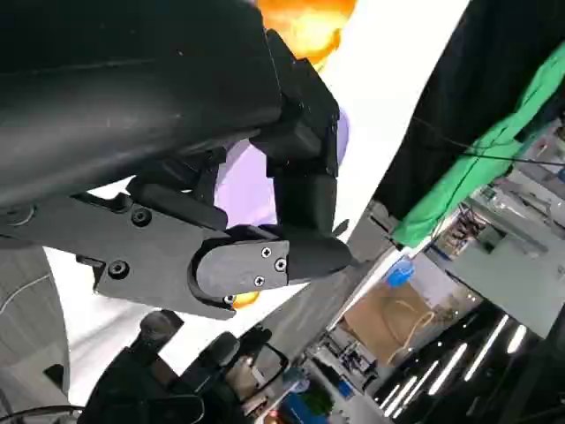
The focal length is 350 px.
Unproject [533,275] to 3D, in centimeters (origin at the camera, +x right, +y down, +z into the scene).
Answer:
(88.5, 22.3, 123.5)

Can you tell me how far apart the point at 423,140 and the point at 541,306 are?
2.582ft

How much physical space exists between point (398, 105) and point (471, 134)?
324mm

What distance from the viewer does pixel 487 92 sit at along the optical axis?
2.220 feet

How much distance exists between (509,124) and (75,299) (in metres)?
0.791

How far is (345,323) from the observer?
137.3 centimetres

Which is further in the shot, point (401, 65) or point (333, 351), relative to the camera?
point (333, 351)

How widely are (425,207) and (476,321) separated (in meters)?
4.904

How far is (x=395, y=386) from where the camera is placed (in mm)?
4984

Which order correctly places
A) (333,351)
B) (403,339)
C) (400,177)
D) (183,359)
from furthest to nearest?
(333,351) > (403,339) > (400,177) > (183,359)

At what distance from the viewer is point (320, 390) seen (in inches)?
197.33

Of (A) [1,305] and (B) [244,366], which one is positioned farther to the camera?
(B) [244,366]

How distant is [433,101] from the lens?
0.726 metres

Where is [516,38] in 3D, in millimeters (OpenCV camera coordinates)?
(403, -310, 605)

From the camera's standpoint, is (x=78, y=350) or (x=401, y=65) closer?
(x=78, y=350)

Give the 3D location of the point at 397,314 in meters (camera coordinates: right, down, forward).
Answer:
(0.424, 0.388, 1.331)

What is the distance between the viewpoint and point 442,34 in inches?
17.75

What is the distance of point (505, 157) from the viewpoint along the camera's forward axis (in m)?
1.036

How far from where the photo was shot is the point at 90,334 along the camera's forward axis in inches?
13.31

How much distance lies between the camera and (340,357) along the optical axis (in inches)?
207.42

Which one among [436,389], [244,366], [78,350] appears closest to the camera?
[78,350]

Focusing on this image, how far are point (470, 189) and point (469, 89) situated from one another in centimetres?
42.0

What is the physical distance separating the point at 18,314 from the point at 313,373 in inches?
184.05
